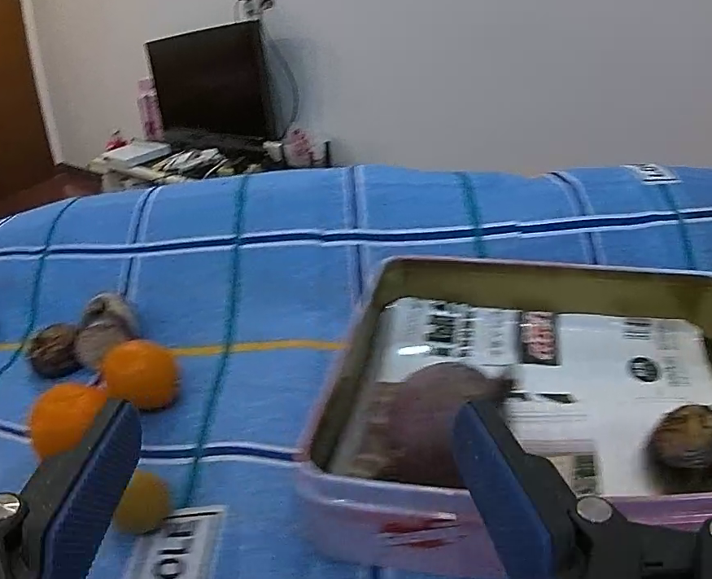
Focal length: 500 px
farther from camera: the spot at pixel column 196, row 136 or the dark fruit located at column 694, row 436? Answer: The spot at pixel column 196, row 136
The spot at pixel column 24, row 10 is how far from the camera? Give it in centimetres. Answer: 314.7 cm
Is the spot at pixel column 32, row 133 nearer the camera than the purple fruit located at column 424, row 424, or is it the reverse? Answer: The purple fruit located at column 424, row 424
Which would the camera see as farther away: the spot at pixel column 254, row 287 or the pink tin located at column 395, row 534? Answer: The spot at pixel column 254, row 287
Which one's nearer, the spot at pixel column 48, row 516 or the spot at pixel column 556, row 177? Answer: The spot at pixel column 48, row 516
What's the as-the-crow-flies distance from the pink tin located at column 395, row 534 to the dark fruit located at column 694, row 436? Give it in centimetres. Answer: 12.6 cm
